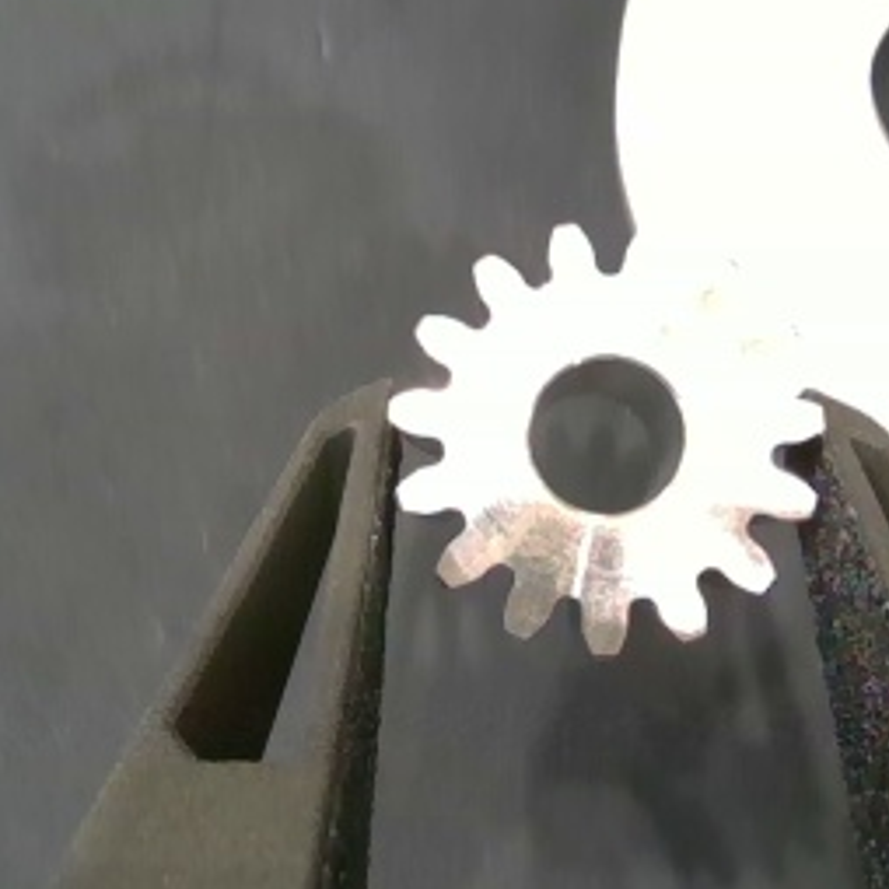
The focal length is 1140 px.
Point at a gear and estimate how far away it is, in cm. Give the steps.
Location: (631, 323)
Edges: (474, 273), (699, 589)
Apparent size = √((699 - 474)² + (589 - 273)²) = 388 px
Real size ≈ 3.7 cm
Distance = focal length × real size / apparent size = 1140 × 3.7 / 388 = 10.9 cm
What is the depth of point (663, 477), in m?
0.114
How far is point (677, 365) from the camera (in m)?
0.107
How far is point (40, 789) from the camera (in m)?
0.189
